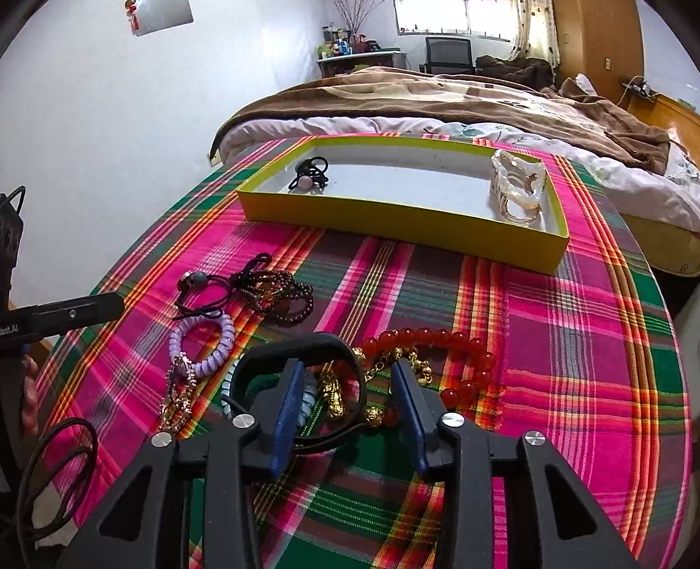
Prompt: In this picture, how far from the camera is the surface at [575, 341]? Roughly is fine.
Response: 125 mm

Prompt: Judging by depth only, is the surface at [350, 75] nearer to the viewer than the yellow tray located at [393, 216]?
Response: no

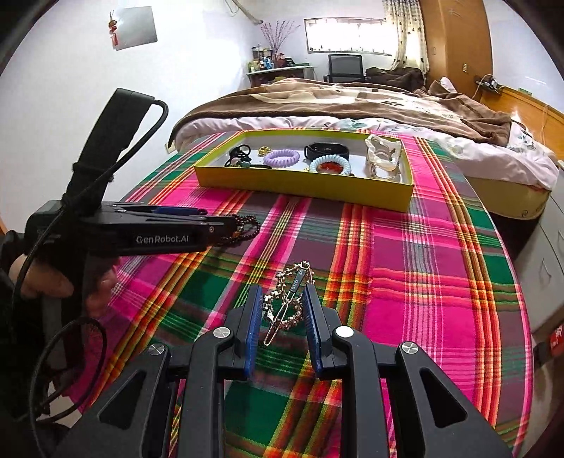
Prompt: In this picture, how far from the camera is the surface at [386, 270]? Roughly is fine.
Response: 157 mm

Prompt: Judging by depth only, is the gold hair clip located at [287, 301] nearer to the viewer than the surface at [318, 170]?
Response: yes

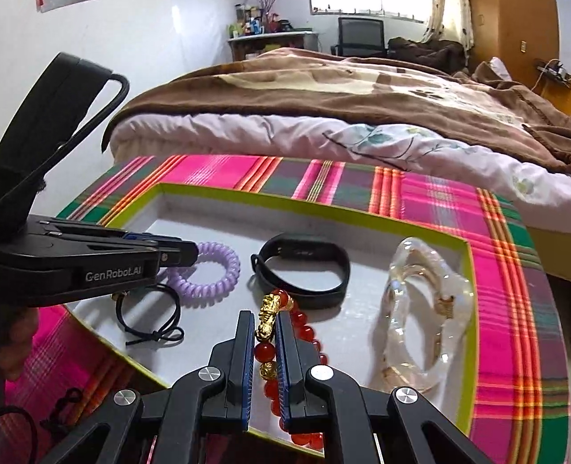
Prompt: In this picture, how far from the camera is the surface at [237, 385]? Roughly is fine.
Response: 68 mm

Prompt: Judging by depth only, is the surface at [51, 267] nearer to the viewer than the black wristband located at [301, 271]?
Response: yes

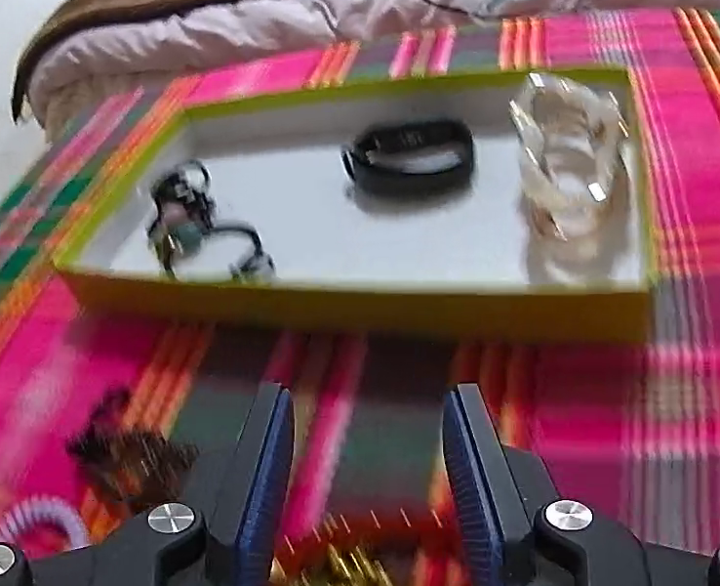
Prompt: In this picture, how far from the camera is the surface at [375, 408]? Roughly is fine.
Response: 216 mm

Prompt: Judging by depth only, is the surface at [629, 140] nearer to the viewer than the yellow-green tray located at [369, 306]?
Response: no

